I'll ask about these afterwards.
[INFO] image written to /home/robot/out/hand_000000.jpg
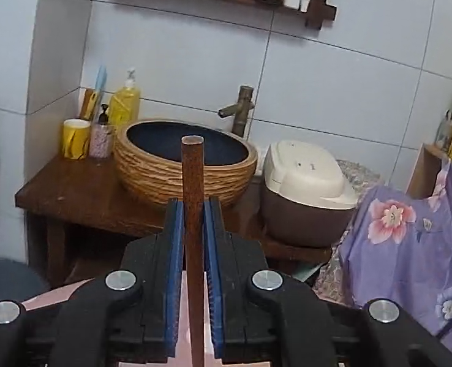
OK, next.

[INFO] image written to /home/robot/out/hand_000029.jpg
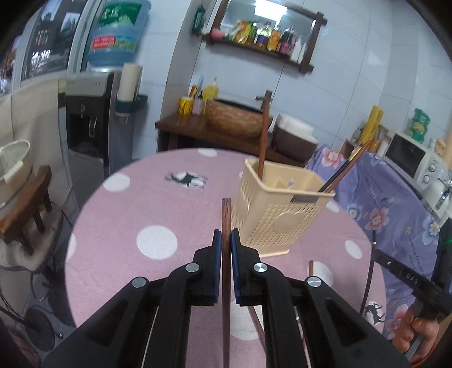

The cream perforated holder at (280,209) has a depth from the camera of 21.8 cm.
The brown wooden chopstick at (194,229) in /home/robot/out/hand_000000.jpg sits 12.2 cm from the camera.
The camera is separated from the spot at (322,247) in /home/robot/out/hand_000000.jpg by 91.0 cm.
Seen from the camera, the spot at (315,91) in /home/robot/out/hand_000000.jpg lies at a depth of 121.8 cm.
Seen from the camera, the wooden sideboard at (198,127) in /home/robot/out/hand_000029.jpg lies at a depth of 82.4 cm.
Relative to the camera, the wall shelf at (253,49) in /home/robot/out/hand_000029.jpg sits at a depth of 81.3 cm.
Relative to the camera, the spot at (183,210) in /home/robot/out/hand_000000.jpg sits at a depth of 12.0 cm.
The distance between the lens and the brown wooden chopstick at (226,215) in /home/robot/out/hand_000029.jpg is 13.8 cm.
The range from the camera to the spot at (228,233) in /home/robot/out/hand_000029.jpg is 12.6 cm.
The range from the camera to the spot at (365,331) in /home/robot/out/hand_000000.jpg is 7.2 cm.
